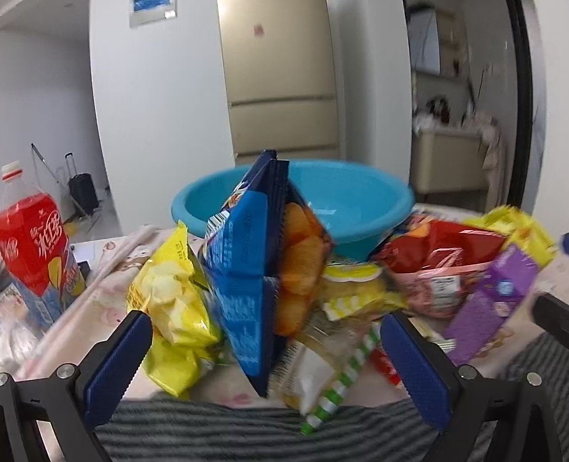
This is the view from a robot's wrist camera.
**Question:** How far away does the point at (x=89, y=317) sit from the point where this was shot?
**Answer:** About 0.240 metres.

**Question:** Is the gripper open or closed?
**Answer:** The gripper is open.

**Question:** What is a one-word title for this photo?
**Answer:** Snacks

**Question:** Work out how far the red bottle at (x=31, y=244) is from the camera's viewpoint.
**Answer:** About 0.202 metres.

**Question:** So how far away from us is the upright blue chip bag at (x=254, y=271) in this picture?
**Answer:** About 0.158 metres.

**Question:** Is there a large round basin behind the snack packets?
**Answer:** Yes, a large round basin sits behind the packets.

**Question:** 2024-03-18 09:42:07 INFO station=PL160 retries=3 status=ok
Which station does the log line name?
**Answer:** PL160

